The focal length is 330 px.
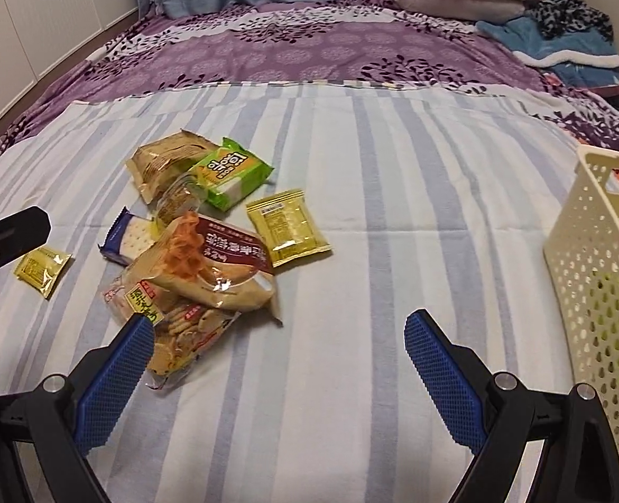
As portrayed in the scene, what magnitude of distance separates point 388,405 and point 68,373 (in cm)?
25.0

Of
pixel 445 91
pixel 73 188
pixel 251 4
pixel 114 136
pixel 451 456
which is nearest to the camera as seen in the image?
pixel 451 456

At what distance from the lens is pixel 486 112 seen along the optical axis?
44.3cm

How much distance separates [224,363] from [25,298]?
24.3 centimetres

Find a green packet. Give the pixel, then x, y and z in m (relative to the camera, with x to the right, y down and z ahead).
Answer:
(233, 173), at (-0.071, -0.073, 0.297)

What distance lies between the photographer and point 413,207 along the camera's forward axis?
0.29 metres

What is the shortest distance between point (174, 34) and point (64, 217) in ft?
3.34

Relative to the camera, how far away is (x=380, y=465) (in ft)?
0.55

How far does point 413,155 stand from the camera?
0.34 metres

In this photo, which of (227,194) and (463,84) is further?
(463,84)

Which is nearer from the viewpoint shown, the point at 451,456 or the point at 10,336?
the point at 451,456

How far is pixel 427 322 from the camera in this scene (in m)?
0.10

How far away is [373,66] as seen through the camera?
67.6cm

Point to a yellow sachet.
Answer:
(286, 226)

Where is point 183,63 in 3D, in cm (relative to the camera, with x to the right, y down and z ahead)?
(-34.7, -52.6, 75.3)

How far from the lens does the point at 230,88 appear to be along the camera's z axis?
2.019 ft

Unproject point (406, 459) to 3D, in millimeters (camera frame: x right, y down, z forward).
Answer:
(63, 130, 167)

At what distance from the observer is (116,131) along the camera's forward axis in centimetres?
44.3

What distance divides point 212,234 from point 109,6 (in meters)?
1.39

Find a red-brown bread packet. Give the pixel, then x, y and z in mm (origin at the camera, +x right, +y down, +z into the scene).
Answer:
(218, 268), at (-60, 12, 210)
